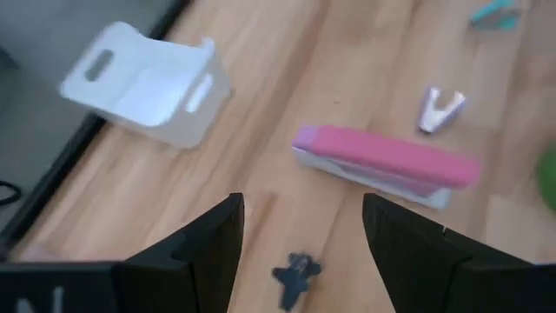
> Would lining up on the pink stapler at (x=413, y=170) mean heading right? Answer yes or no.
Yes.
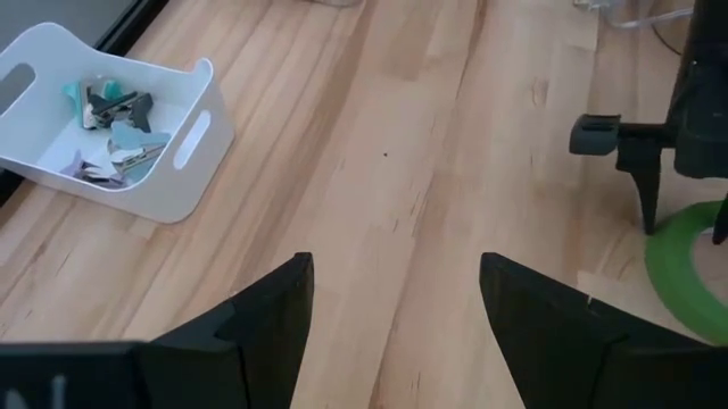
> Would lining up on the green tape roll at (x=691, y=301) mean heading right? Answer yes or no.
Yes.
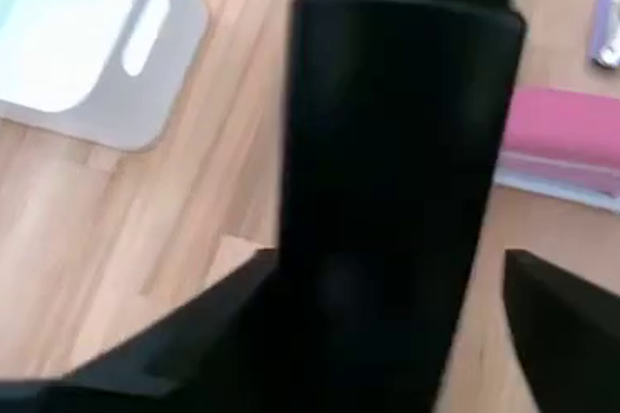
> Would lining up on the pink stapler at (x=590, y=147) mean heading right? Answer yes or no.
Yes.
